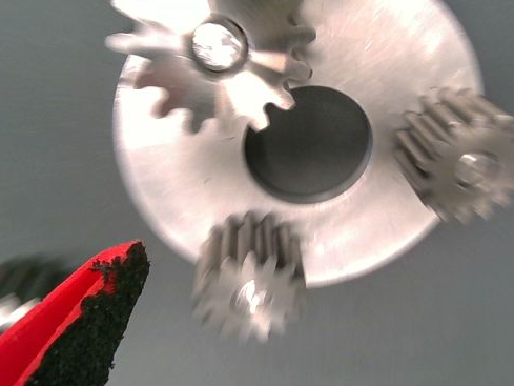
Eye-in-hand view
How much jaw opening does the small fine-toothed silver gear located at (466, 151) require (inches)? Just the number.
1.7
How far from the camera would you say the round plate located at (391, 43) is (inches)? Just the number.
5.7
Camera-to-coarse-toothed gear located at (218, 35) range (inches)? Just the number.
4.7
